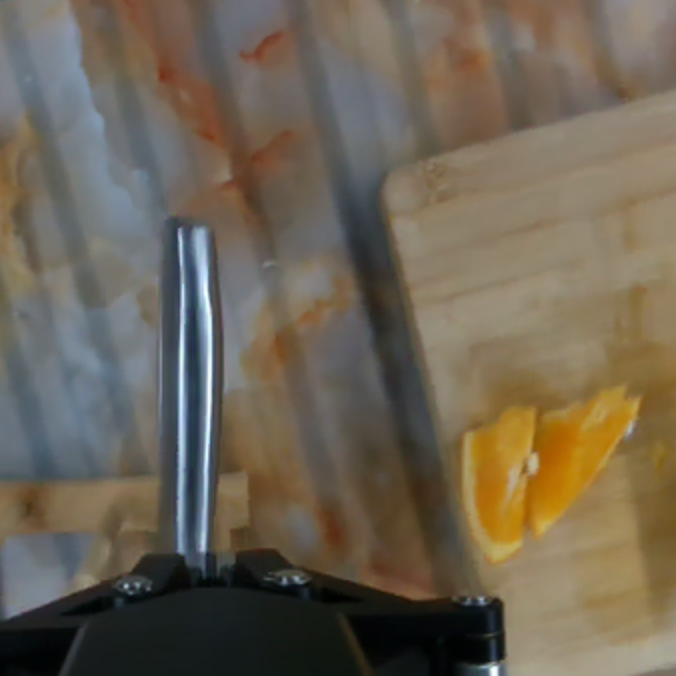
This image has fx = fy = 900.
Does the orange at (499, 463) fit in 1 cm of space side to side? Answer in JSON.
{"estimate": false}
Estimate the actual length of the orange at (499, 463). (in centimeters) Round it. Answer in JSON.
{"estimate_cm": 6}
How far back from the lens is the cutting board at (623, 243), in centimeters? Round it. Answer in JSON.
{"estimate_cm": 38}
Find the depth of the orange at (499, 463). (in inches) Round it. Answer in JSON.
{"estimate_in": 14}
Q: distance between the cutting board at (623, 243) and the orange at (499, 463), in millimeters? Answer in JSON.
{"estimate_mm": 108}
